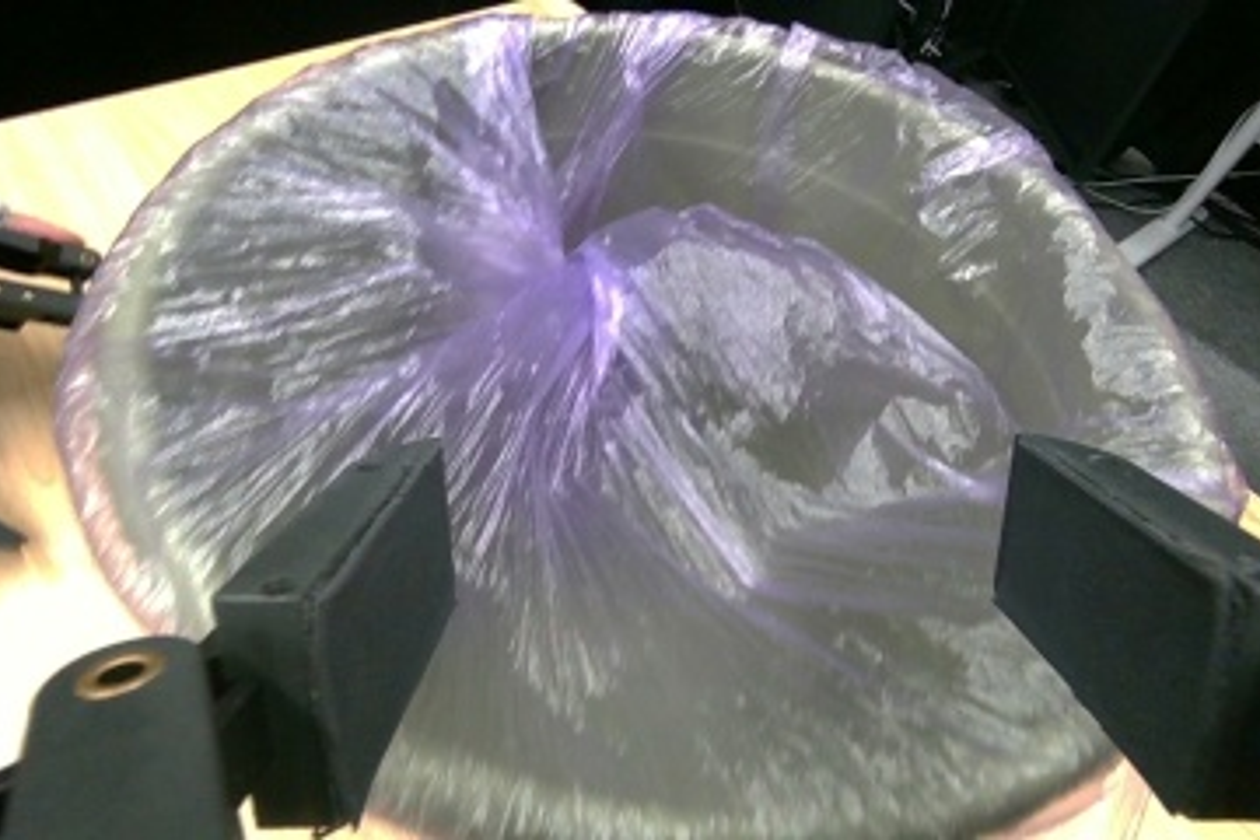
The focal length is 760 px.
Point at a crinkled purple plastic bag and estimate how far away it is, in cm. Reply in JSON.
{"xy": [652, 404], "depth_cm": 16.4}
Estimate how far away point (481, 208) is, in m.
0.179
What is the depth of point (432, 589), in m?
0.085
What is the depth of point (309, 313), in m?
0.141
